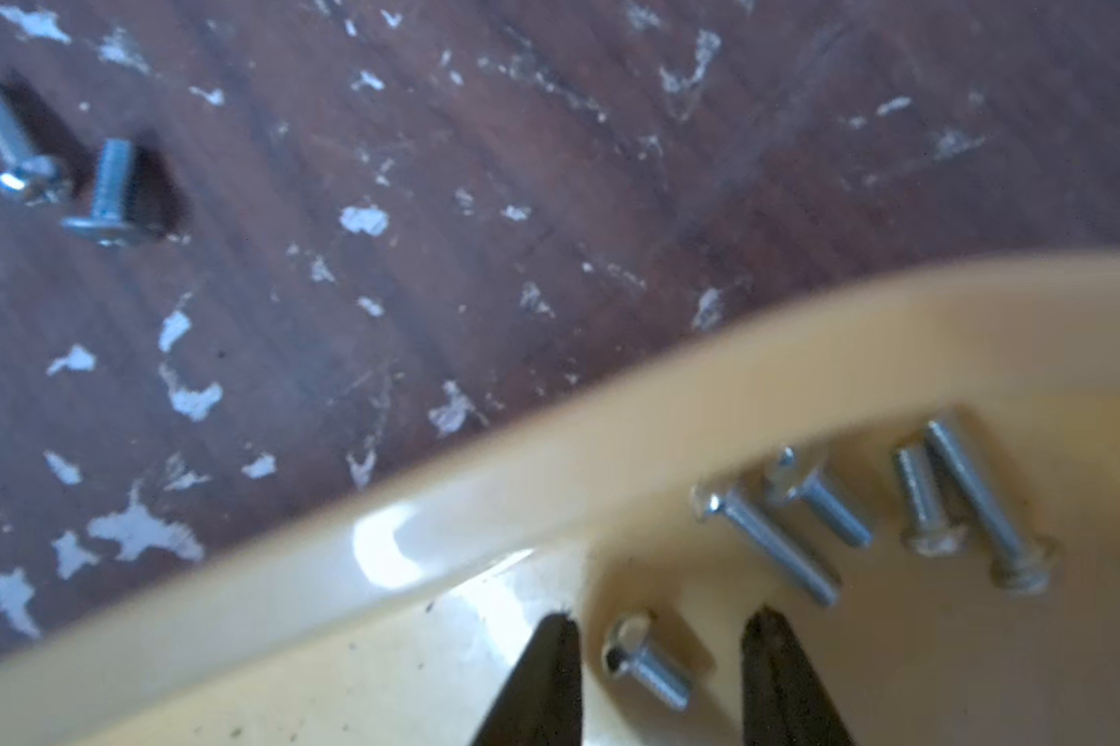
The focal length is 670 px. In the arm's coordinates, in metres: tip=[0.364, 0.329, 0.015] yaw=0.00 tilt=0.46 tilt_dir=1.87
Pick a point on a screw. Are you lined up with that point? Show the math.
Screw: at (35, 178)
Where the gripper would land: (654, 657)
Error right in the picture ≈ -0.099 m
Error up in the picture ≈ 0.064 m
Picture right, in the arm's axes = (cos(yaw), sin(yaw)) = (cos(0.00), sin(0.00)) = (1.000, 0.000)
Picture up, in the arm's axes = (-sin(yaw), cos(yaw)) = (0.000, 1.000)
Move = error right × picture right + error up × picture up = -0.099 × (1.000, 0.000) + 0.064 × (0.000, 1.000) = (-0.099, 0.064) m
Target = tip + move = (0.364, 0.329) + (-0.099, 0.064) = (0.265, 0.393) m
Length of the move = √((-0.099)² + 0.064²) = 0.118 m
Lined up (within 0.02 m)? 0.118 ≥ 0.02, so no
